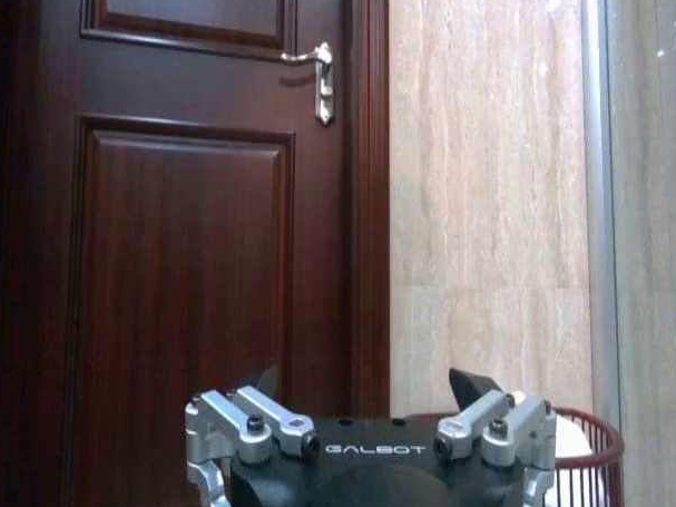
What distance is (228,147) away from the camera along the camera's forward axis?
0.784m

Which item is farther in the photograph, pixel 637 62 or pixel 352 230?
pixel 637 62

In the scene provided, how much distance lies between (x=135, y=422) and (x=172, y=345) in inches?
5.23

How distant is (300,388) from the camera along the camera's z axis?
31.10 inches

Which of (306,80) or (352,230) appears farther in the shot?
(306,80)

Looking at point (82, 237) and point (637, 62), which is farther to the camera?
point (637, 62)

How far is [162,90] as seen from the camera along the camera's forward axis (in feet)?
2.503

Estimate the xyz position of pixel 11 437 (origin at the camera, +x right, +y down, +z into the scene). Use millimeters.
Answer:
(-602, 254, 678)

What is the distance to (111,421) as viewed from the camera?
0.719 metres

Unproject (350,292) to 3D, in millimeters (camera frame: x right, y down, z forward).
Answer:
(26, 61, 760)

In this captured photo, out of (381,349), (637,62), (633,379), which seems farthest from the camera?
(637,62)

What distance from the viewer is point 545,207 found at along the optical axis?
80.4 cm

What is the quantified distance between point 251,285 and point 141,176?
275mm

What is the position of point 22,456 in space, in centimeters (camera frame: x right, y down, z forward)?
(-58.5, 28.2, 68.1)

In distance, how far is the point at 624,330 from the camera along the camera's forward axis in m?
0.770

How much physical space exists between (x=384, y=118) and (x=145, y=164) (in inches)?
19.44

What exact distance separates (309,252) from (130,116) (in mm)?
419

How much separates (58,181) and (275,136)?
1.398 feet

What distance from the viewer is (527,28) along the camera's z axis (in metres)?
0.830

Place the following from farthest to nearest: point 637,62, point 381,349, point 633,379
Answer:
point 637,62 > point 633,379 > point 381,349

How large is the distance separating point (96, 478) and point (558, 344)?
3.214 feet

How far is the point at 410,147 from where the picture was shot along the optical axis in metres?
0.758

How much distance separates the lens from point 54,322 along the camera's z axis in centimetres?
70.1
